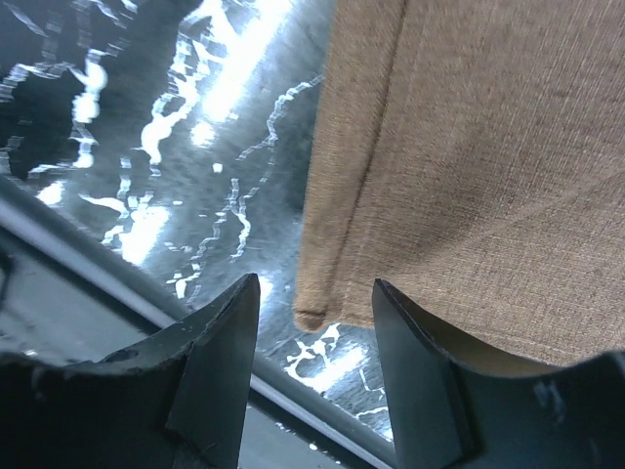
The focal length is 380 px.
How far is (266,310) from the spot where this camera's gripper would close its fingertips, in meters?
0.07

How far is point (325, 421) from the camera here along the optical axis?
246 millimetres

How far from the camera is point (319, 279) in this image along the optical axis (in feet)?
0.59

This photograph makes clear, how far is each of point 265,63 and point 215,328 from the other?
0.10 m

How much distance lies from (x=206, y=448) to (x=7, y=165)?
19.0 cm

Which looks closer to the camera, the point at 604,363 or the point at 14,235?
the point at 604,363

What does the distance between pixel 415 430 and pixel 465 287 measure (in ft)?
0.34

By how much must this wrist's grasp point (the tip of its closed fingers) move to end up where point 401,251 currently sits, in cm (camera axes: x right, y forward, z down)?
(3.9, 1.8, -1.4)

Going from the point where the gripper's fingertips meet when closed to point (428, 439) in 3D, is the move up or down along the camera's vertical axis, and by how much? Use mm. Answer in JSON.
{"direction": "down", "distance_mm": 20}

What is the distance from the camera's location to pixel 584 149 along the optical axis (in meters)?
0.13

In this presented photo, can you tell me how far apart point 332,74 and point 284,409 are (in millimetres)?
207

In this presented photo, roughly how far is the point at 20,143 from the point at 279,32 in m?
0.14

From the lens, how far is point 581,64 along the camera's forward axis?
0.12 metres

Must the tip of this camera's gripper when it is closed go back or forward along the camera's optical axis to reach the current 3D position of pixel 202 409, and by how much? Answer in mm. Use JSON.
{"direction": "back", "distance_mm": 68}

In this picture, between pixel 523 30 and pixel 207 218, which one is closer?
pixel 523 30

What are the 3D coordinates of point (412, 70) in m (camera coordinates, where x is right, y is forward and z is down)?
(0.033, 0.129, -0.057)

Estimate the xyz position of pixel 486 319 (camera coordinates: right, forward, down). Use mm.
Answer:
(80, 179, 38)

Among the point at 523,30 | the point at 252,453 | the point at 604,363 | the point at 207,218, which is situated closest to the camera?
the point at 604,363

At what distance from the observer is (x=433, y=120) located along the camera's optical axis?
136mm

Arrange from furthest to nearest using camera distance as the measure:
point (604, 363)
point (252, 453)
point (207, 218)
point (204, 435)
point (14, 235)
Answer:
point (252, 453) → point (14, 235) → point (207, 218) → point (204, 435) → point (604, 363)

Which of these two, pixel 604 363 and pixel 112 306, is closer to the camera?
pixel 604 363

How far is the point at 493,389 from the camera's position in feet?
0.15

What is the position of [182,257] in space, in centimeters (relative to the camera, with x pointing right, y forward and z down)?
(-7.0, 19.9, 1.0)

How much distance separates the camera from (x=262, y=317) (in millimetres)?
208

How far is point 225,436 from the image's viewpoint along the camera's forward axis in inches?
3.94

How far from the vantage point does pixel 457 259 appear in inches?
6.52

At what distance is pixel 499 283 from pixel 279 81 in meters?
0.13
